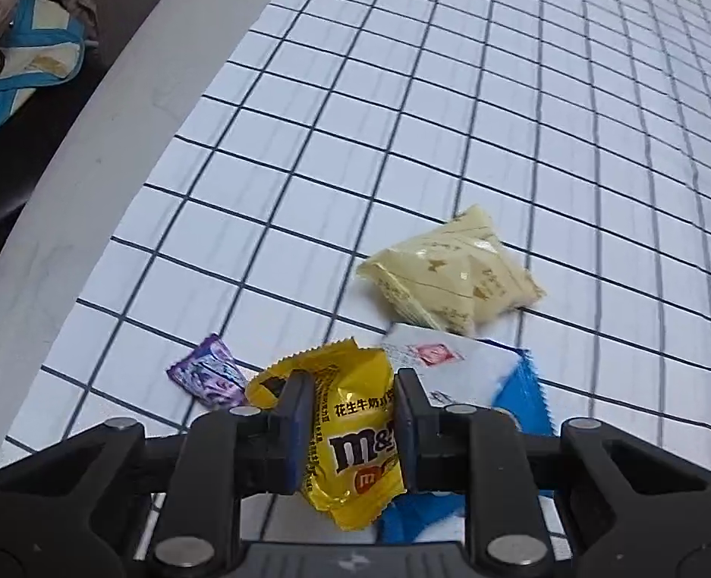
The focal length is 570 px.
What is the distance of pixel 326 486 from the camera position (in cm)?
14.4

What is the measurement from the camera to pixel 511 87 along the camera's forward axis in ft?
1.276

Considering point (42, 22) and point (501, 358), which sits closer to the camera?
point (501, 358)

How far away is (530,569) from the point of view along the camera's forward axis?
0.059m

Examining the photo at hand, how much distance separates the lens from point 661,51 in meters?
0.476

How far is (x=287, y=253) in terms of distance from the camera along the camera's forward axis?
29.0 centimetres

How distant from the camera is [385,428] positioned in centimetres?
14.5

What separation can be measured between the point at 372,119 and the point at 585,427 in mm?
285

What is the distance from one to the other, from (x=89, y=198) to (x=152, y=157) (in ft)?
0.146

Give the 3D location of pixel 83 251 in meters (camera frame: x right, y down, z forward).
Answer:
(-0.140, -0.018, 0.268)

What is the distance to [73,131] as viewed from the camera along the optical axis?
30.4cm

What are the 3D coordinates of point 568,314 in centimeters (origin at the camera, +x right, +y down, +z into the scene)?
(11.9, 1.5, 30.2)

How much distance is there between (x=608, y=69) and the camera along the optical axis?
43.5 cm

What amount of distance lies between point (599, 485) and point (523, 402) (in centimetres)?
16.7

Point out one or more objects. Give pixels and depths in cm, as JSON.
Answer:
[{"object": "checked cloth", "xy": [509, 84], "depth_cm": 39.2}, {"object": "yellow candy bag", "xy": [349, 440], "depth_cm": 14.5}]

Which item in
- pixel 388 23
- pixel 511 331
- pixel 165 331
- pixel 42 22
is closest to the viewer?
pixel 165 331

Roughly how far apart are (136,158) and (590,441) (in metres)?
0.286
